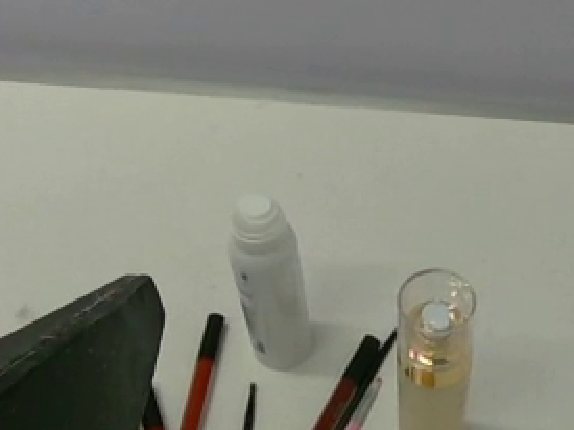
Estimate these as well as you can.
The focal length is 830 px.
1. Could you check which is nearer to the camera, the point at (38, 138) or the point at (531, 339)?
the point at (531, 339)
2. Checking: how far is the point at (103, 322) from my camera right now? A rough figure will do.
130 millimeters
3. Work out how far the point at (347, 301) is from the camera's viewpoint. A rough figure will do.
624 millimeters
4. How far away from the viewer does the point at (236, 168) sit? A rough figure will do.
728 millimeters
